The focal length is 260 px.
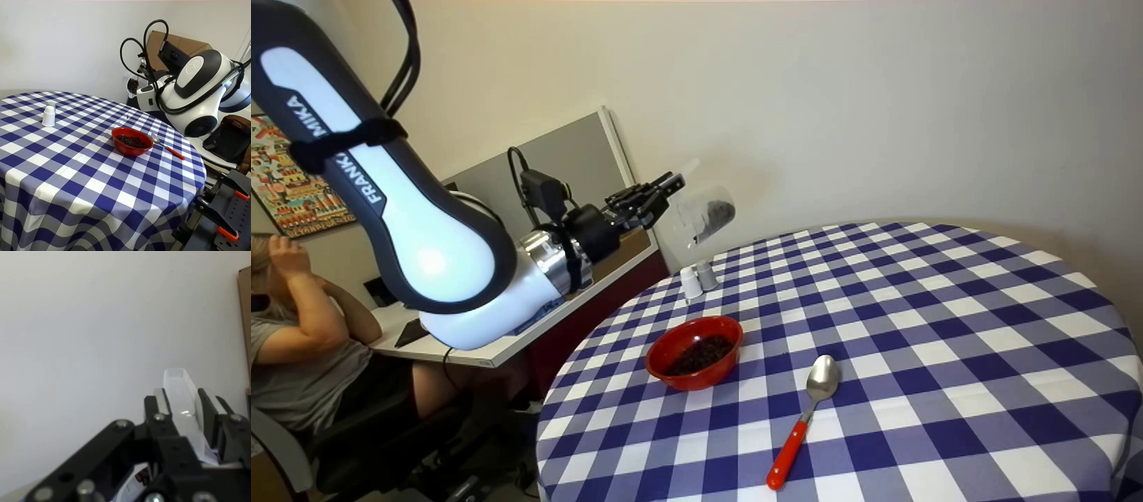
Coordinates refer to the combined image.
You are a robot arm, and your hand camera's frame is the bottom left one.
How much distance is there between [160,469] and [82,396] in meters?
0.708

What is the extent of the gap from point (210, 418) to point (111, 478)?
0.206ft

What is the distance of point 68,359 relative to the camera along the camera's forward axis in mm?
764

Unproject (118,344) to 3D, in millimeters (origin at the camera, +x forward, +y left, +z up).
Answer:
(853, 25, 106)

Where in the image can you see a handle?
(179, 394)

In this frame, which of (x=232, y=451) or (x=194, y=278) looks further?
(x=194, y=278)

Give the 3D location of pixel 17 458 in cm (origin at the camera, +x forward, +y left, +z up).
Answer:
(69.8, 29.2, -22.0)

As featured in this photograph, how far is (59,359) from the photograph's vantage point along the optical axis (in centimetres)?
74.8

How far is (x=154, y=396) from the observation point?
15.9 centimetres

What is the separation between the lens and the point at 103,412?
0.841 m

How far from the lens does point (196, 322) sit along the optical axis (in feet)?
3.451

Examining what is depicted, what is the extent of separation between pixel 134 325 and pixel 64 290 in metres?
0.262

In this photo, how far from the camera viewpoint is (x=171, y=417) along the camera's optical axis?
130mm

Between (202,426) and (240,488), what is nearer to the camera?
(240,488)

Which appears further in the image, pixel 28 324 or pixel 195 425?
pixel 28 324

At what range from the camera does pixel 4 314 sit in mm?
654

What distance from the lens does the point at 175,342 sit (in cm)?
99.5

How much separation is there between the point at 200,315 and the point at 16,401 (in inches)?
30.57
